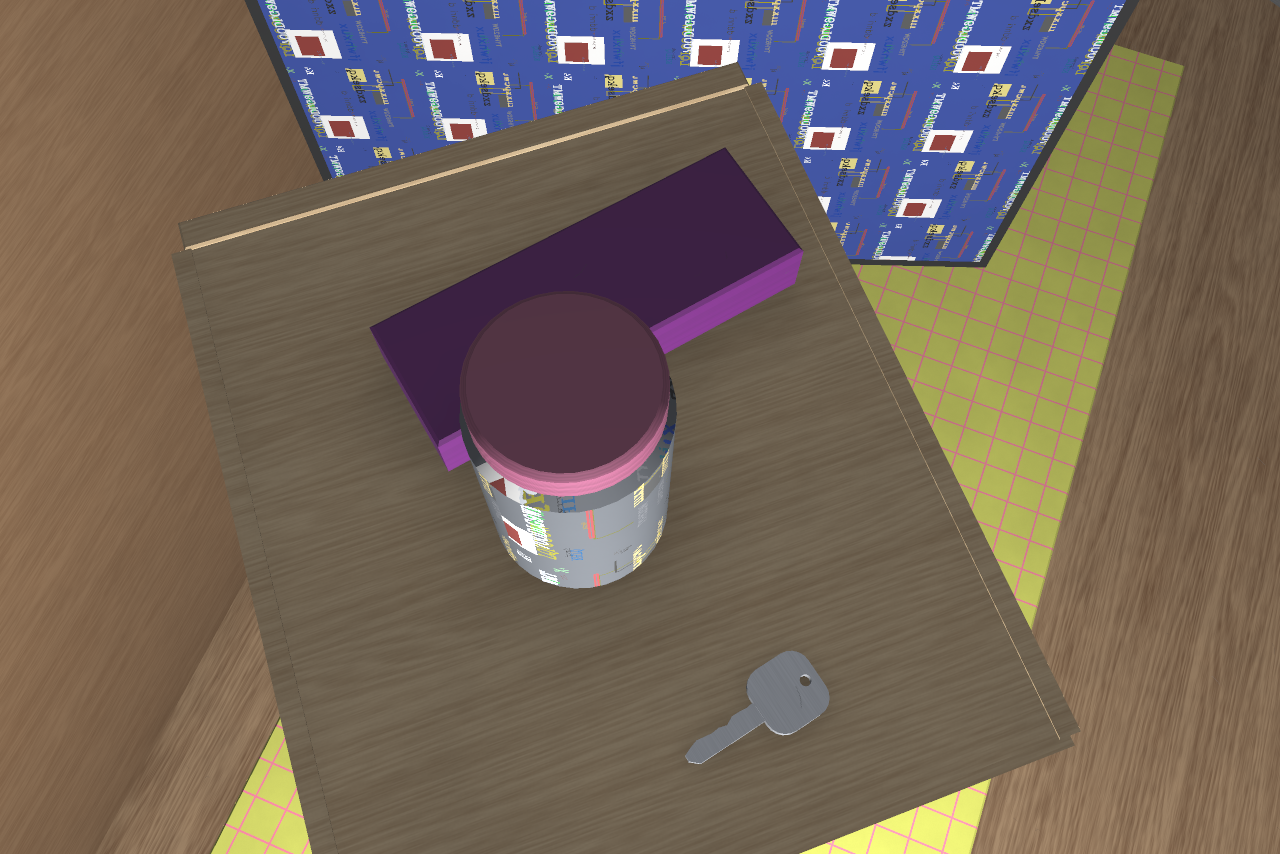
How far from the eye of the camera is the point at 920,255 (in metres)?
1.038

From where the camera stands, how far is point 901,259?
3.430 ft

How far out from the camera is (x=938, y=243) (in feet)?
3.341

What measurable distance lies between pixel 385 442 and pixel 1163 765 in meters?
1.500

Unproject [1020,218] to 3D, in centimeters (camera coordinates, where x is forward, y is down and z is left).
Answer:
(116.2, -21.5, -39.2)

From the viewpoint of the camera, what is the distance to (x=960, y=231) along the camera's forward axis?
3.277ft

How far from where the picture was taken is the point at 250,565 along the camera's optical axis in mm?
402

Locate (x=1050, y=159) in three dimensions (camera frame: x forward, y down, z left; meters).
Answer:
(1.190, -0.282, -0.433)

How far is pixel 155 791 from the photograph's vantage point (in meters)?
1.557

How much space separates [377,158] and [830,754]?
689 millimetres

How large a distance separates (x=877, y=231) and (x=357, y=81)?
460mm

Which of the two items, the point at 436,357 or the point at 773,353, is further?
the point at 773,353

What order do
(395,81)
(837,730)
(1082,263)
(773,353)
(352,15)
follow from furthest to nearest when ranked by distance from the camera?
1. (1082,263)
2. (395,81)
3. (352,15)
4. (773,353)
5. (837,730)

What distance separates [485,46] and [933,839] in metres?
0.718

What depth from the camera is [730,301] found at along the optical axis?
42.5 cm

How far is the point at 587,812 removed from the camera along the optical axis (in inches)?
14.64

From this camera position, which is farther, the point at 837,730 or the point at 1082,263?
the point at 1082,263
